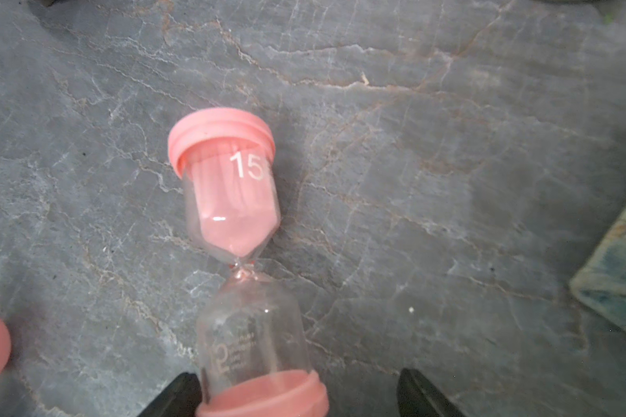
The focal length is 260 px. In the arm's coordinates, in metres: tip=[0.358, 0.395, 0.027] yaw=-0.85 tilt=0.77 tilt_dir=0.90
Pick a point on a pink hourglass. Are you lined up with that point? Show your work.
Pink hourglass: at (239, 227)
Spot straight below the gripper: (300, 383)
Error right in the picture ≈ -0.022 m
Error up in the picture ≈ 0.051 m
Picture right, in the arm's axes = (cos(yaw), sin(yaw)) = (cos(-0.85), sin(-0.85)) = (0.660, -0.751)
Picture up, in the arm's axes = (-sin(yaw), cos(yaw)) = (0.751, 0.660)
Move = error right × picture right + error up × picture up = -0.022 × (0.660, -0.751) + 0.051 × (0.751, 0.660) = (0.024, 0.050) m
New position = tip + move = (0.358, 0.395) + (0.024, 0.050) = (0.382, 0.445) m
Distance to move = √(0.024² + 0.050²) = 0.055 m
Lined up (within 0.02 m)? 0.055 ≥ 0.02, so no
